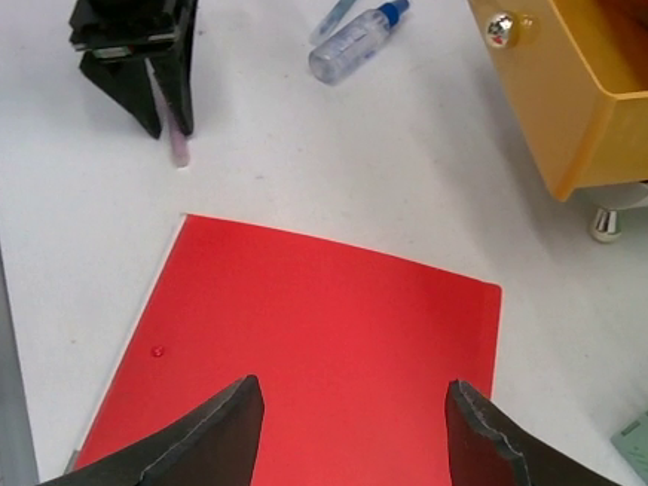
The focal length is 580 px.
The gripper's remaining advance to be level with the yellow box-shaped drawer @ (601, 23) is 14.9 inches.
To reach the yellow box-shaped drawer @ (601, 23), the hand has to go right.
